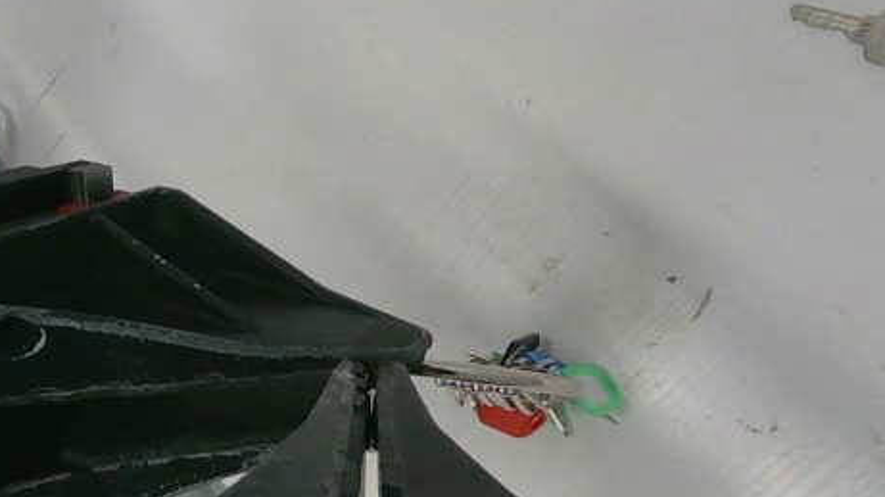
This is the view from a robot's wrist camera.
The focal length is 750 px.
Give the lateral move that would center the gripper on the silver key at x=884, y=33. A rough figure will do.

8 inches to the right to line up with the silver key at x=884, y=33.

Approach-axis distance from fingertips to the silver key at x=884, y=33, please. A rough figure will do.

Around 8 inches to go.

